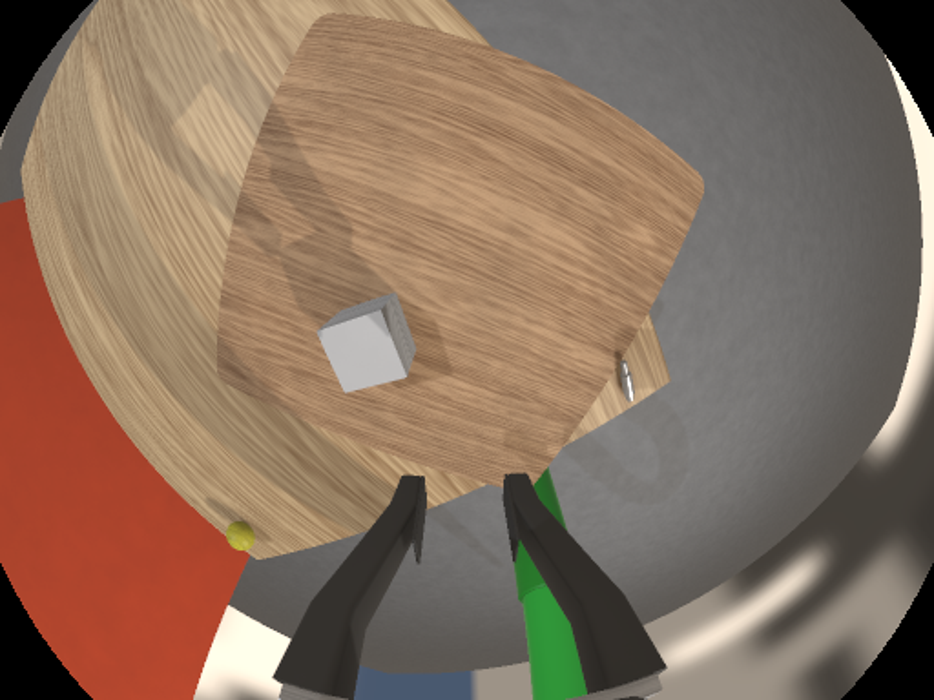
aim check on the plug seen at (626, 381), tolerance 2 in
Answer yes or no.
no
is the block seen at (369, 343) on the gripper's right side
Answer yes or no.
no
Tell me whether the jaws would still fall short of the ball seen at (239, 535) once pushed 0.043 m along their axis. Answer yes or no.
yes
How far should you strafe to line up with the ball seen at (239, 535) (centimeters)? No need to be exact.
left by 27 cm
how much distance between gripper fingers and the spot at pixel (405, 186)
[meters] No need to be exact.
0.16 m
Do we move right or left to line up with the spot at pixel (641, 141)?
right
